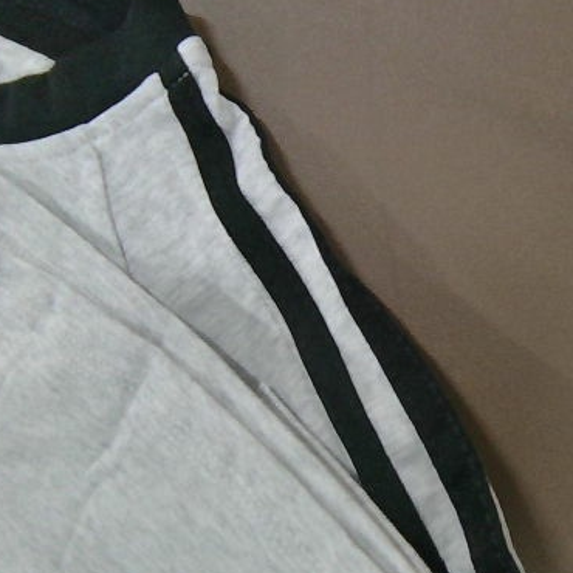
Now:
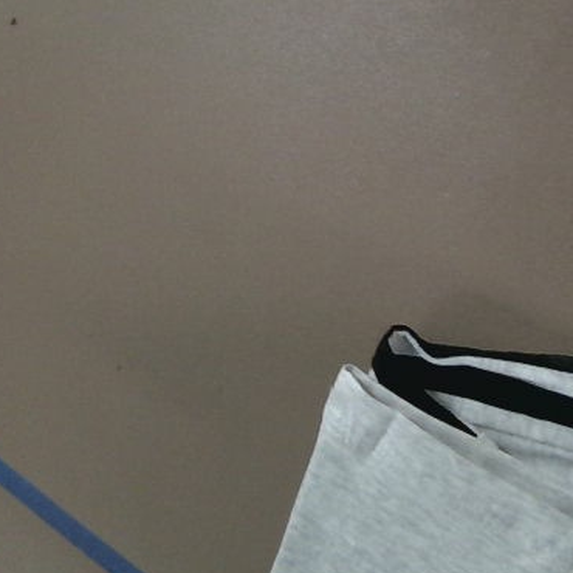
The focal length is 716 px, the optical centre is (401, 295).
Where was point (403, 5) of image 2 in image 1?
out of view
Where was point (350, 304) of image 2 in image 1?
out of view
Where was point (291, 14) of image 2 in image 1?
out of view
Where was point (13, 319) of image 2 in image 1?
out of view
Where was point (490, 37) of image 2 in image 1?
out of view
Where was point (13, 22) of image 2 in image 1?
out of view
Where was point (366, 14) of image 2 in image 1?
out of view
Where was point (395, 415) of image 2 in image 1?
out of view
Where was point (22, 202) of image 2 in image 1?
out of view
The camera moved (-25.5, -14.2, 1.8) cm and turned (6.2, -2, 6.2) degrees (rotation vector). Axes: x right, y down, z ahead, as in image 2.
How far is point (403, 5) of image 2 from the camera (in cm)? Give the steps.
Match in image 1: out of view, so can't triangulate
Estimated depth: about 28.3 cm
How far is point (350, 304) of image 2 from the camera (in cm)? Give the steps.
Match in image 1: out of view, so can't triangulate
Estimated depth: about 28.1 cm
